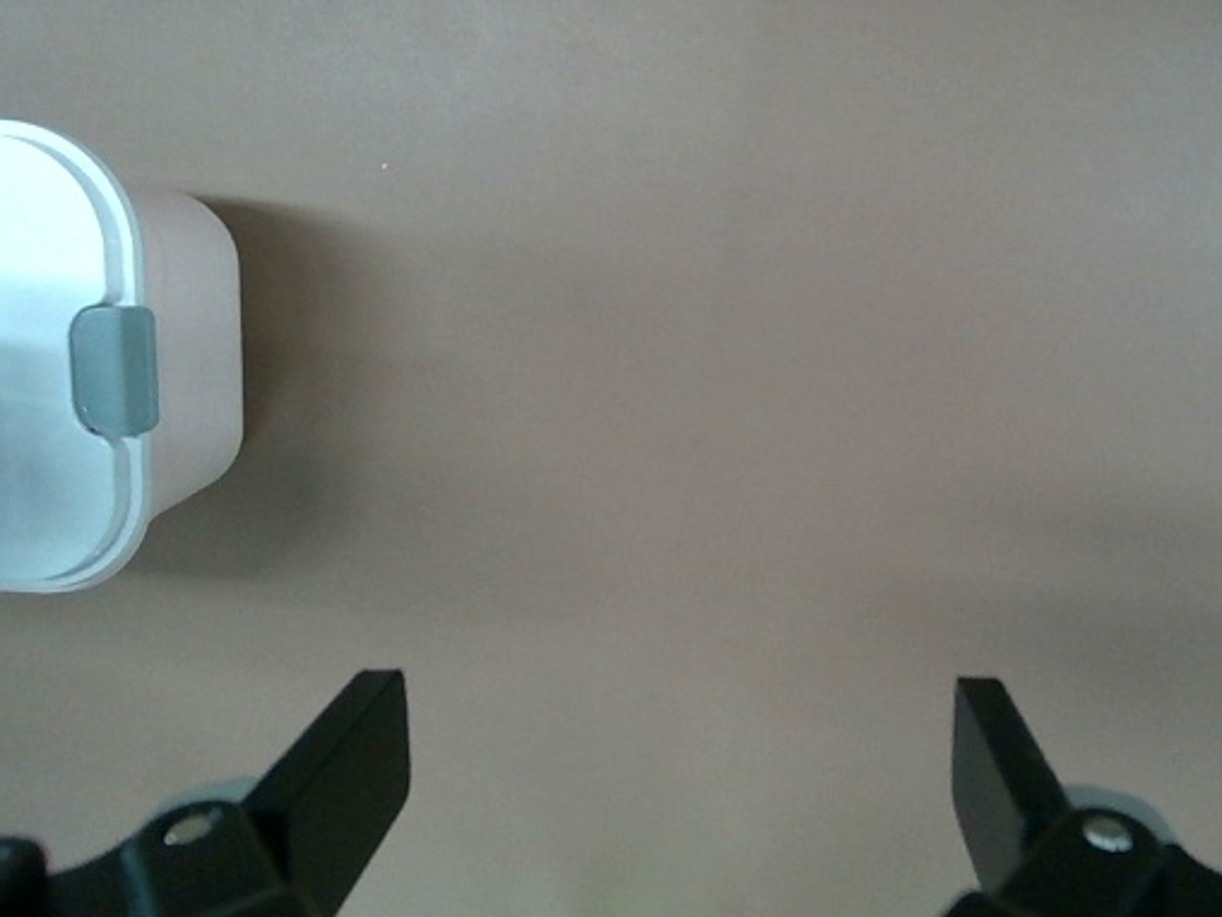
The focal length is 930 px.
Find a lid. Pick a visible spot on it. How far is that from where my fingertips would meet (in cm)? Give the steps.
Where the fingertips would meet: at (690, 701), depth ≈ 16.4 cm
Lid: at (63, 323), depth ≈ 45.4 cm
Forward = object depth − fingertip depth = 45.4 − 16.4 = 29.0 cm
Right of the fingertips ≈ -32.8 cm
Down from the fingertips ≈ -7.9 cm
Straight-line distance = √(forward² + right² + down²) = √(29.0² + (-32.8)² + (-7.9)²) = 44.5 cm
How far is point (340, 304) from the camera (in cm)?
60.7
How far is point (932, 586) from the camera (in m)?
0.61
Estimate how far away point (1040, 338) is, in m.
0.58
